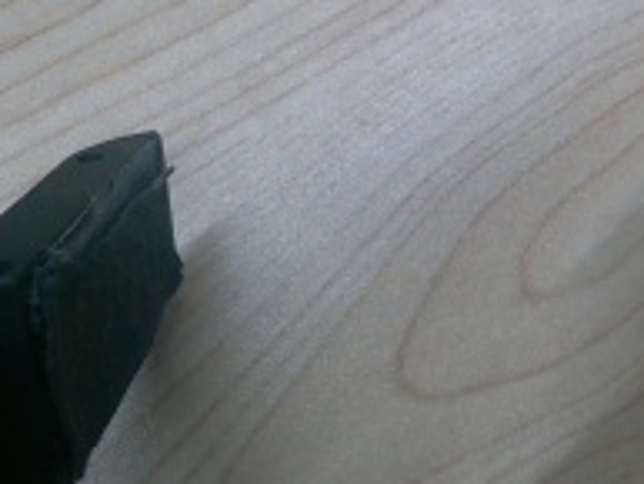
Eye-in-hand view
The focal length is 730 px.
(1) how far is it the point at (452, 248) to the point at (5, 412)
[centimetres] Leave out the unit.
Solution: 6.0
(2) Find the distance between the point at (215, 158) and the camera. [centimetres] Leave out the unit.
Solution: 11.2
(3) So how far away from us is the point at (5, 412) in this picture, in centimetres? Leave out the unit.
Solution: 6.8
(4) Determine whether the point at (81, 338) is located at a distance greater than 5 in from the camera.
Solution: No
